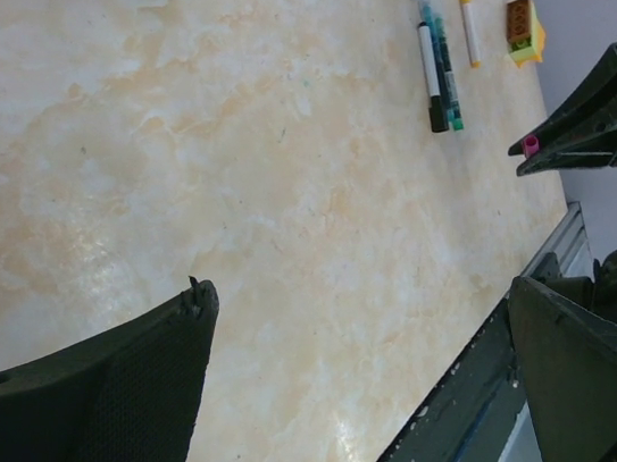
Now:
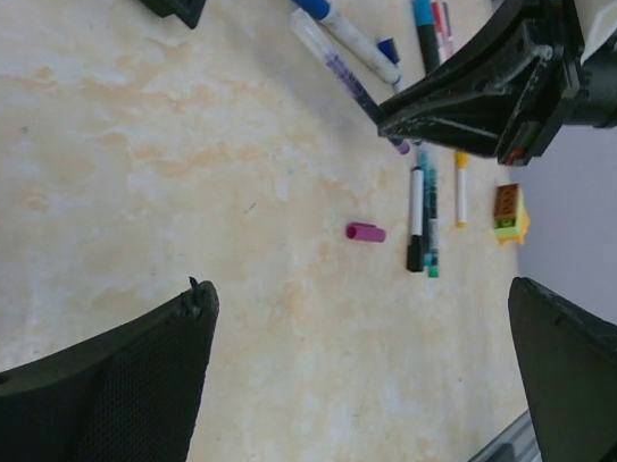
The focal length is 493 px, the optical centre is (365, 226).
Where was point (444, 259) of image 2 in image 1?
[466, 106]
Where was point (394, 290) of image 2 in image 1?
[425, 156]
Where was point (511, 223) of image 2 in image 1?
[527, 42]
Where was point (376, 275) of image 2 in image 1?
[406, 149]
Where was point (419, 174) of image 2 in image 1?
[426, 30]
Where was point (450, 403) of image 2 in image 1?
[493, 237]
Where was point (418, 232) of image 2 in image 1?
[436, 91]
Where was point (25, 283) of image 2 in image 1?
[138, 273]
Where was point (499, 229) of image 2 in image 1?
[515, 52]
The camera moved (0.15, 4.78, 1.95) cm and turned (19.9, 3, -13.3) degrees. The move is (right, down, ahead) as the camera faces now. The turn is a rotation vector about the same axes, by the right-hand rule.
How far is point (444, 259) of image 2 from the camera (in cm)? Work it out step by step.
In image 1: (466, 106)
Lens distortion: small
Corrected for the turn = (466, 106) rotated by (-19.9, -3, 13.3) degrees = (443, 301)
Disparity in y = 301 - 259 = 42 px
Pixels from centre = 301 - 226 = 75 px
Depth = (focal length * move down - pixels from centre * move ahead) / disparity = (493 * 4.78 - 75 * 1.95) / 42 = (2356.54 - 146.25) / 42 = 2210.29 / 42 = 52.6 cm
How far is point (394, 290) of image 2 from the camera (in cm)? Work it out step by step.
In image 1: (425, 156)
Lens distortion: small
Corrected for the turn = (425, 156) rotated by (-19.9, -3, 13.3) degrees = (394, 341)
Disparity in y = 341 - 290 = 51 px
Pixels from centre = 341 - 226 = 115 px
Depth = (focal length * move down - pixels from centre * move ahead) / disparity = (493 * 4.78 - 115 * 1.95) / 51 = (2356.54 - 224.25) / 51 = 2132.29 / 51 = 41.8 cm
